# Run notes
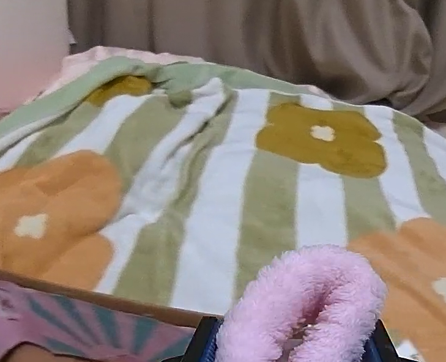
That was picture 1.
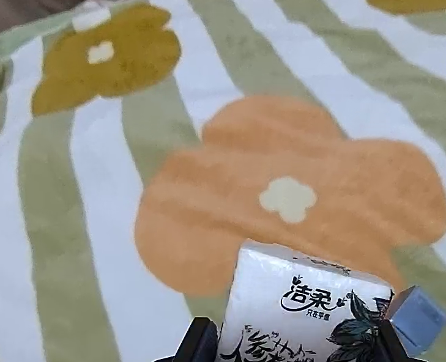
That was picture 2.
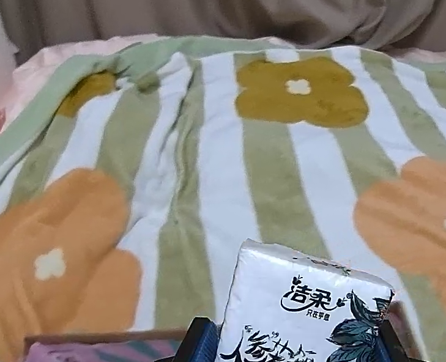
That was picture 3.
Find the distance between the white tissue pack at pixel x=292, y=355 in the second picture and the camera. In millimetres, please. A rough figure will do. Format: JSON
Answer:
{"value_mm": 98}
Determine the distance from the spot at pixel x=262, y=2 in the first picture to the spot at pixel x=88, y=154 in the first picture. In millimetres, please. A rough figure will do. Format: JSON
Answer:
{"value_mm": 664}
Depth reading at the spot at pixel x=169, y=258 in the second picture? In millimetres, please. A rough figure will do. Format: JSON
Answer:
{"value_mm": 312}
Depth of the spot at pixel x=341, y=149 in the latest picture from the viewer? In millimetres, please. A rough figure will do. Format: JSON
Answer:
{"value_mm": 540}
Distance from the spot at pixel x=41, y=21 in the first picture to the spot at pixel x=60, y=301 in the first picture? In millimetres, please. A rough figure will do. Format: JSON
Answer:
{"value_mm": 830}
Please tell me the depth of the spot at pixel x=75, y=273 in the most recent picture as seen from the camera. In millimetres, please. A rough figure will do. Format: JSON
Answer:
{"value_mm": 424}
